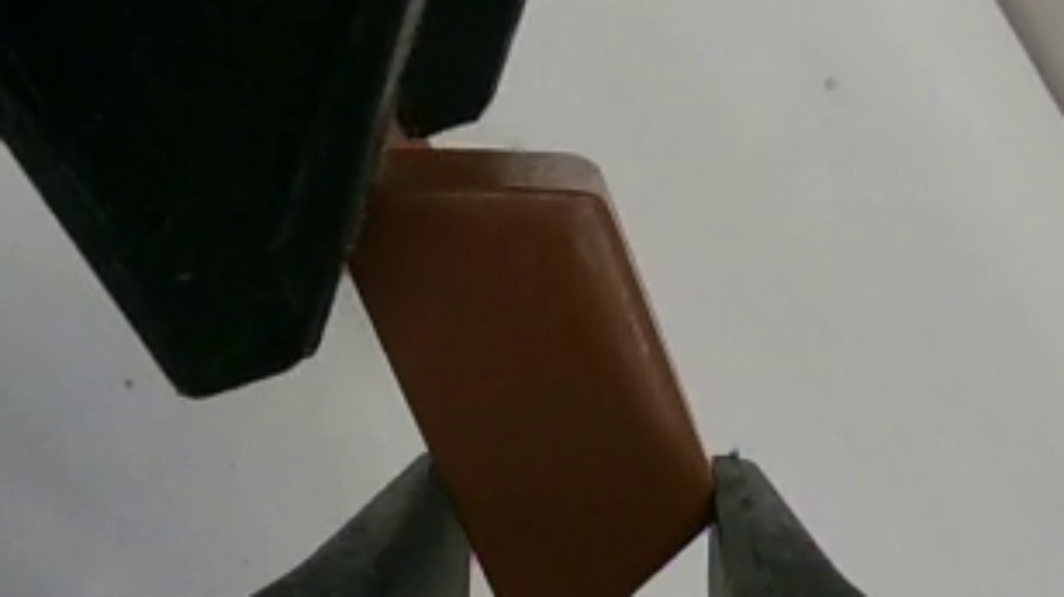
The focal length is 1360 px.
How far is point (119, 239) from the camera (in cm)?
10.9
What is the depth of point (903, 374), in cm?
52.3
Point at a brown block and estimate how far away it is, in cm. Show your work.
Position in the image: (495, 274)
Opposite edges: (444, 153), (634, 589)
Size in pixels = sqrt((634 - 444)^2 + (589 - 153)^2) = 476 px
True size ≈ 4.7 cm
Depth = focal length * true size / size in pixels = 1360 * 4.7 / 476 = 13.4 cm
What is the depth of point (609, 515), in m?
0.133
